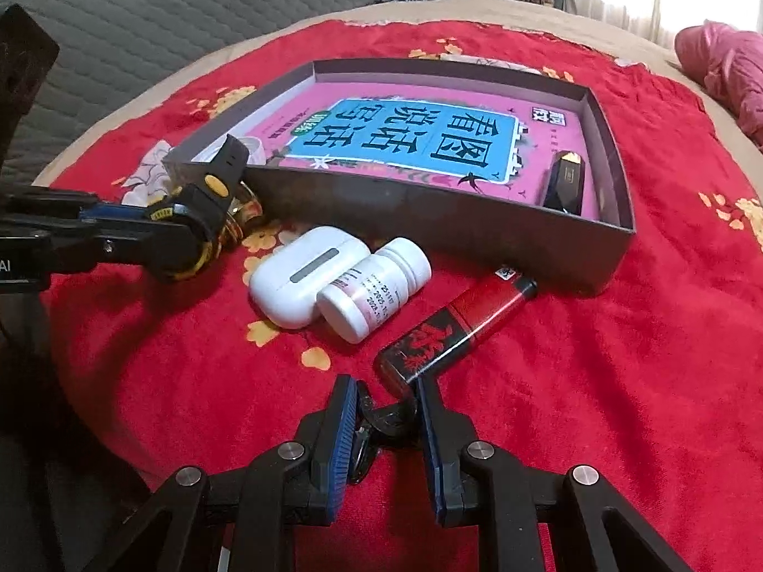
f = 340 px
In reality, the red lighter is 2 cm wide.
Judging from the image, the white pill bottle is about 5 cm long.
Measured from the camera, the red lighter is 14 cm away.
